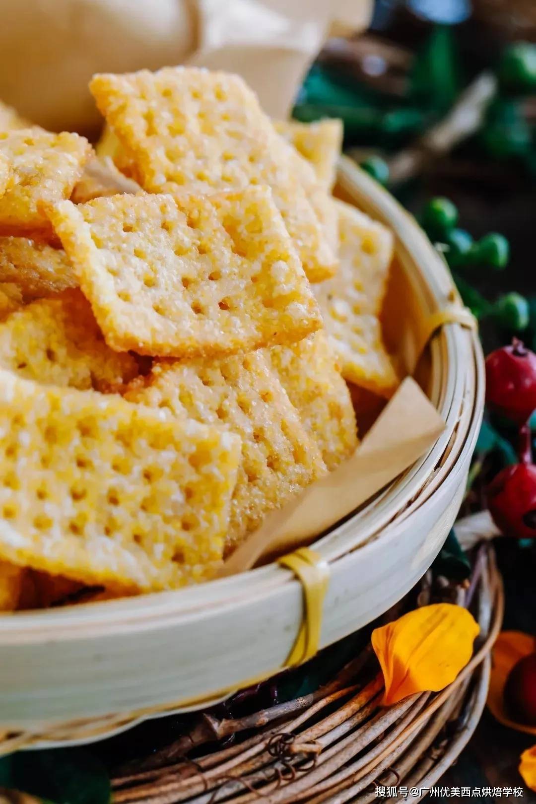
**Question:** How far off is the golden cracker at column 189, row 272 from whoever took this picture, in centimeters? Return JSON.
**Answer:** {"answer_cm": 23.5}

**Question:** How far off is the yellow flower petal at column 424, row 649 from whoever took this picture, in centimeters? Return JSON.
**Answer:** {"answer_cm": 23.9}

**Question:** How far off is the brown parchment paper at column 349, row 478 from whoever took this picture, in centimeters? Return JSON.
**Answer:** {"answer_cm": 22.4}

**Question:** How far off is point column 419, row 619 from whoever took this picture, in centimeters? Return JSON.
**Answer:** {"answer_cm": 24.6}

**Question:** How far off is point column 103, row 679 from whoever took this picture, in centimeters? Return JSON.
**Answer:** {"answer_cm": 19.6}

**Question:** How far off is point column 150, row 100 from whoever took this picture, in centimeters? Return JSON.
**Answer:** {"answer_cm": 25.8}

